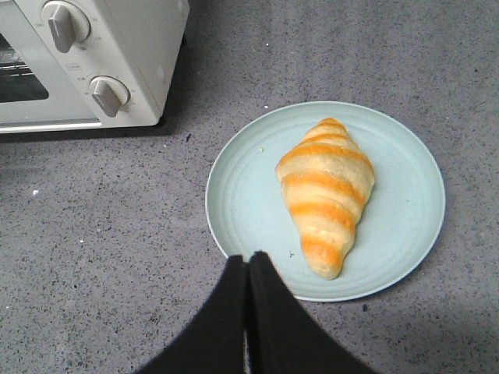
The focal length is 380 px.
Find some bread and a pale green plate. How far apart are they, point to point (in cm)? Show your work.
Bread: at (327, 191), depth ≈ 30.3 cm
Pale green plate: at (250, 202), depth ≈ 35.7 cm
Difference across the image ≈ 6.2 cm
Depth difference = 35.7 - 30.3 = 5.4 cm
Straight-line distance = √(difference across the image² + depth difference²) = √(6.2² + 5.4²) = 8.2 cm
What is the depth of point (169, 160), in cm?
40.7
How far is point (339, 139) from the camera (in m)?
0.33
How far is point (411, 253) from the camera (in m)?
0.29
